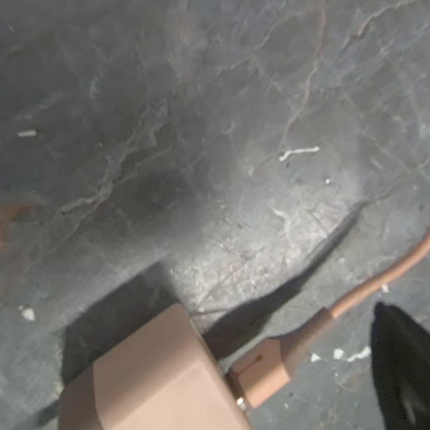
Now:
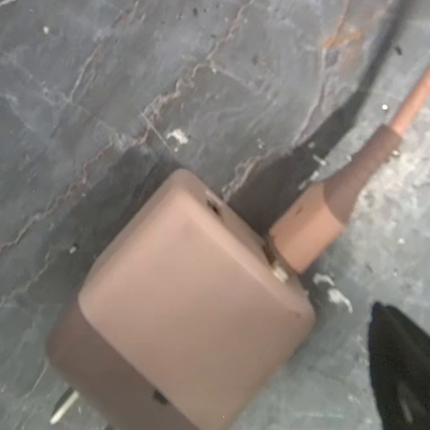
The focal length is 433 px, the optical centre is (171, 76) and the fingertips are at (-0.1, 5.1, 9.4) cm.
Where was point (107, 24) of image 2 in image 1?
[368, 193]
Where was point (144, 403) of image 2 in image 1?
out of view
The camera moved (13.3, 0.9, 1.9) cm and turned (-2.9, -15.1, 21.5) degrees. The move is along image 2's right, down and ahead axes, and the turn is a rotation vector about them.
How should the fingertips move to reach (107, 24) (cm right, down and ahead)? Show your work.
Same point in image 1: (368, 193)
Lens distortion: small
With the camera's turn undone = (368, 193) rotated by (2.9, 15.1, -21.5) degrees = (557, 72)
Shift in x = 557 - 107 = 450 px
Pixels from centre = 557 - 171 = 386 px
Depth = (focal length * move right - pixels from centre * move ahead) / shift = (433 * 13.3 - 386 * 1.9) / 450 = (5758.9 - 733.4) / 450 = 5025.5 / 450 = 11.2 cm
Right of the camera = (x - centre x) * depth / focal length = (107 - 171) * 11.2 / 433 = -1.7 cm
Down from the camera = (y - centre y) * depth / focal length = (24 - 76) * 11.2 / 433 = -1.3 cm
Offset = (right, down, depth) - fingertips = (-1.7, -1.3, 11.2) - (-0.1, 5.1, 9.4) = (-1.6, -6.4, 1.8) cm
Would the fingertips close on that exact spot? no
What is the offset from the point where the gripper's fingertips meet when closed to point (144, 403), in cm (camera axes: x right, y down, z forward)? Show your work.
Same point in image 1: out of view, so can't triangulate
Depth ≈ 8.9 cm
Right of the camera ≈ -0.6 cm
Down from the camera ≈ 6.3 cm
Offset = (right, down, depth) - fingertips = (-0.6, 6.3, 8.9) - (-0.1, 5.1, 9.4) = (-0.5, 1.2, -0.5) cm
Would the fingertips close on that exact spot? yes
